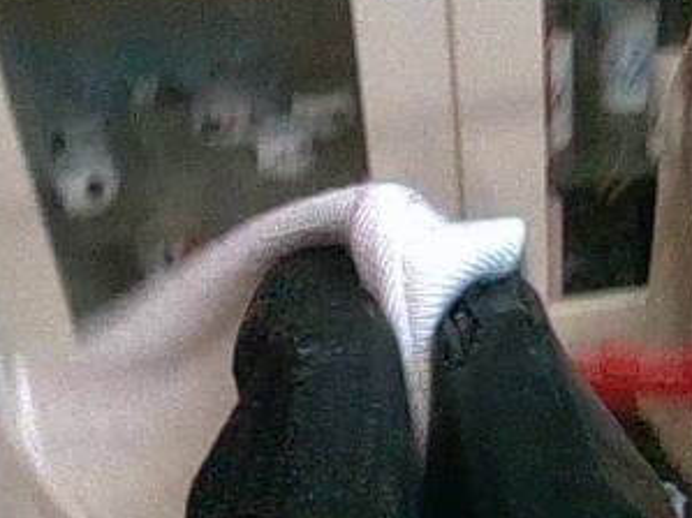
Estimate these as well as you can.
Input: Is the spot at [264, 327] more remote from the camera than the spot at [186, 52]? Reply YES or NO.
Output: NO.
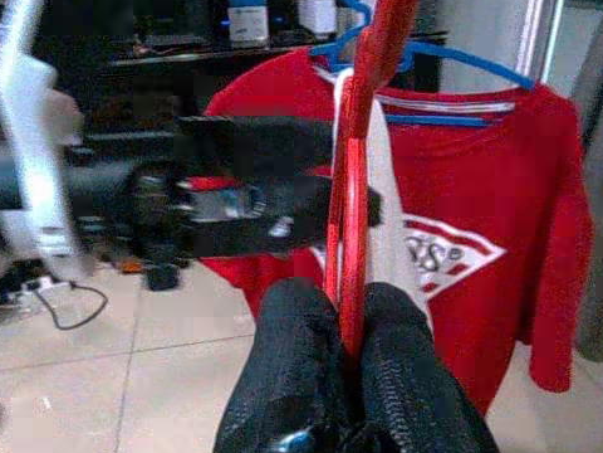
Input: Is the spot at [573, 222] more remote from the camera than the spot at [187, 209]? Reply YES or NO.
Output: YES.
